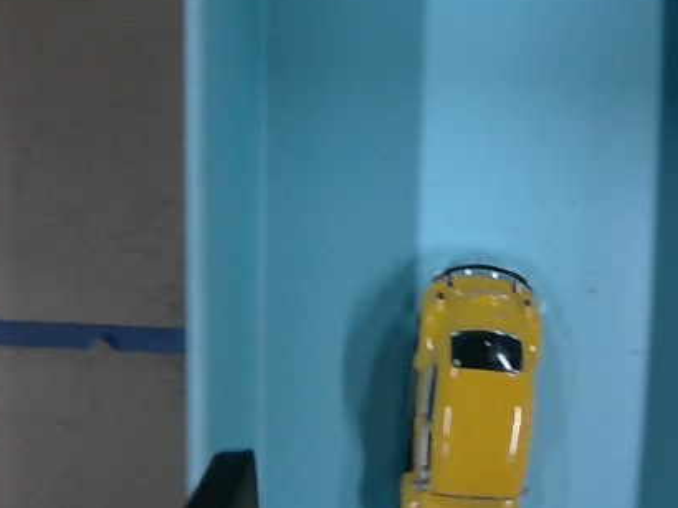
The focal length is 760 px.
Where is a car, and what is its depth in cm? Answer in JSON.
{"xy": [473, 440], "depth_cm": 27.3}
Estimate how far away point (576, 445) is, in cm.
32.1
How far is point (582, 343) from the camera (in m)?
0.318
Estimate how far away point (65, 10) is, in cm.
28.8
